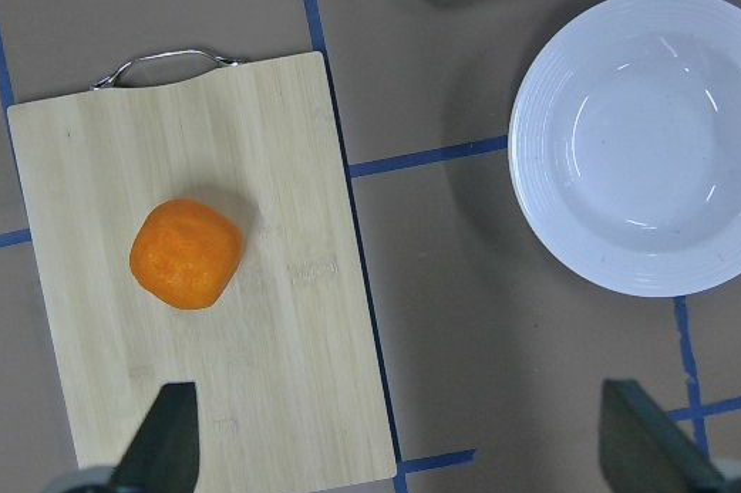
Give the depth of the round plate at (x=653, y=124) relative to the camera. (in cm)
about 50.2 cm
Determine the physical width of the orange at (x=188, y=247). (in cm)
about 7.0 cm
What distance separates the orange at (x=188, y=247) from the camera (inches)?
about 17.1 in
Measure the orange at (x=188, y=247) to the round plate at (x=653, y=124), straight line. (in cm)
about 35.6 cm
